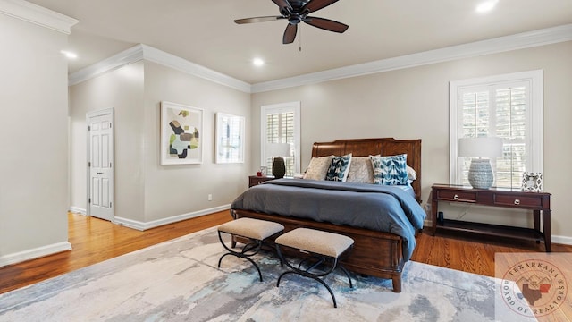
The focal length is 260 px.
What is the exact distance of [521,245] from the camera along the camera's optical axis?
133 inches

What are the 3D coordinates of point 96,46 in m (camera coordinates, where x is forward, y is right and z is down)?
(4.00, -2.89, -1.74)

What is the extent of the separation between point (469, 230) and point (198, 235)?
3728mm

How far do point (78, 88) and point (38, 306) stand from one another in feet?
15.4

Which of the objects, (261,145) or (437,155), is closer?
(437,155)

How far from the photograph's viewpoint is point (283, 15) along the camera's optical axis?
2.54 metres

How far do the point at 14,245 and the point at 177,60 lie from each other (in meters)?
3.30

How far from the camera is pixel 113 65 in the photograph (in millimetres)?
4465

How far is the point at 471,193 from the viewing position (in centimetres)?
351

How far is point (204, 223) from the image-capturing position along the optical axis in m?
4.51

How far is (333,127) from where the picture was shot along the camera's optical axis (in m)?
5.13

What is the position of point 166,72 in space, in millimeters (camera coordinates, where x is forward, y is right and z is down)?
(4398, -2008, -1496)

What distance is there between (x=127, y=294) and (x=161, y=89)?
10.6 feet

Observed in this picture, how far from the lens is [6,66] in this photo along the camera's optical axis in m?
2.81

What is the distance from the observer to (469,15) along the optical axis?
3088 mm

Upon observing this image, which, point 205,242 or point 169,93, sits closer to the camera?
point 205,242

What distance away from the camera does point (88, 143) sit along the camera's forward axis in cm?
503

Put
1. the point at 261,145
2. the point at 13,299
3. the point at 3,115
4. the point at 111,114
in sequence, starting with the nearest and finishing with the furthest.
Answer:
the point at 13,299, the point at 3,115, the point at 111,114, the point at 261,145

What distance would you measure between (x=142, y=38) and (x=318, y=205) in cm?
341

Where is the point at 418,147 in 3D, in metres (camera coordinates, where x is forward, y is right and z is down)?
(4.27, 2.17, -0.23)

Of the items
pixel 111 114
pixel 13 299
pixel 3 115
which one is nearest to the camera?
pixel 13 299

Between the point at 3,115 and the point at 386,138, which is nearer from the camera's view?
the point at 3,115

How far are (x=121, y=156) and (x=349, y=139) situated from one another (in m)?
4.02
